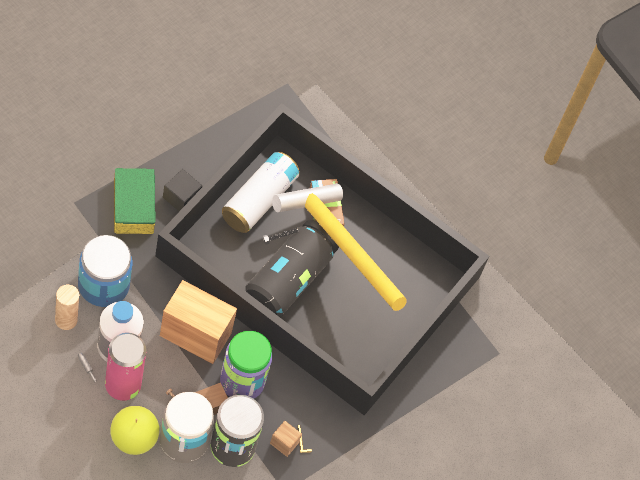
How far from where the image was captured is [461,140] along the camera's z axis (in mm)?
4252

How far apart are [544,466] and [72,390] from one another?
0.705 meters

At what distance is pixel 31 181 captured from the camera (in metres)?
4.086

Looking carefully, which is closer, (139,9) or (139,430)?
(139,430)

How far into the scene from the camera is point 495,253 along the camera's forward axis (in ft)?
13.609

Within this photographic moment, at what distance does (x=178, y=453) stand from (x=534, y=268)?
50.18 inches

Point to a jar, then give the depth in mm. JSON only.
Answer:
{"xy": [104, 270], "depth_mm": 3107}

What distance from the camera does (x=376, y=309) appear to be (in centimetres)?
324.3

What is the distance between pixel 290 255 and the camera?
318.7 cm

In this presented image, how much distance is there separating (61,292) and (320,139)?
0.477 meters

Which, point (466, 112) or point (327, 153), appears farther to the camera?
point (466, 112)

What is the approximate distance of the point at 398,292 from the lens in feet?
10.090

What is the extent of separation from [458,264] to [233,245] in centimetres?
34.6

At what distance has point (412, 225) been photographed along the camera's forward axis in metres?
3.287

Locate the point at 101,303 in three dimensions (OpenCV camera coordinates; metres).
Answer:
(-0.324, 0.094, 3.171)

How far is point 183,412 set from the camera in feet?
9.888

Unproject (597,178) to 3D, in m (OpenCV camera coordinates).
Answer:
(0.552, -0.122, 4.254)
